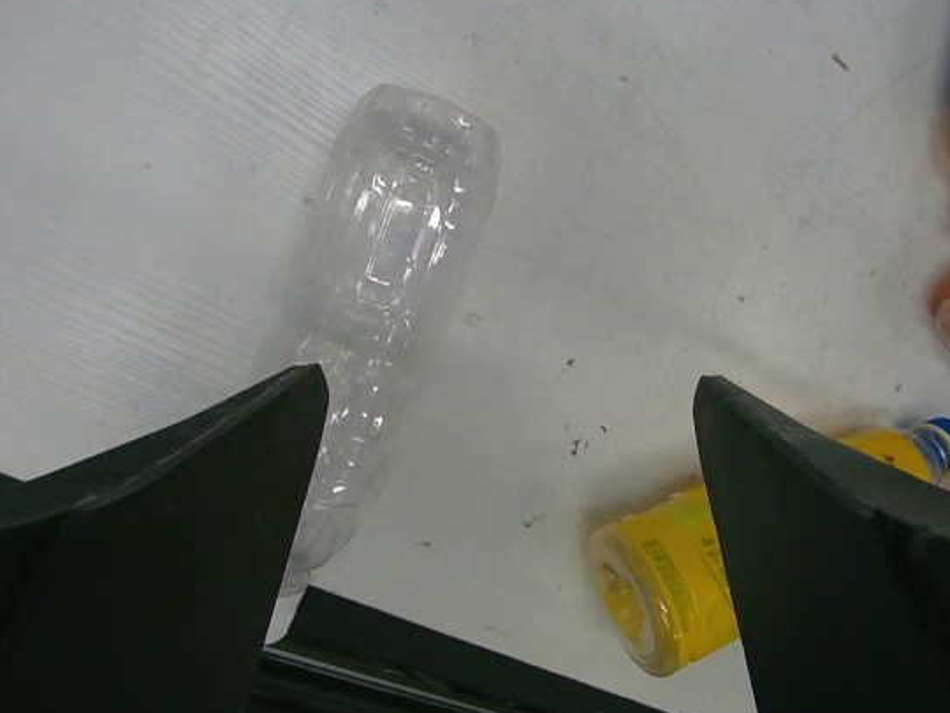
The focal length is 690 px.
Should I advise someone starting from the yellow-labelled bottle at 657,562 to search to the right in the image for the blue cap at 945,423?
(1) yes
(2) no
1
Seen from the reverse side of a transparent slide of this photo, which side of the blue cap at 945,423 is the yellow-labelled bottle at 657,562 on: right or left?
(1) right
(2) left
1
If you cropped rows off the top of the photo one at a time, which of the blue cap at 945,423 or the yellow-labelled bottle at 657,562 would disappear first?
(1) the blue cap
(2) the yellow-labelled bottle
1
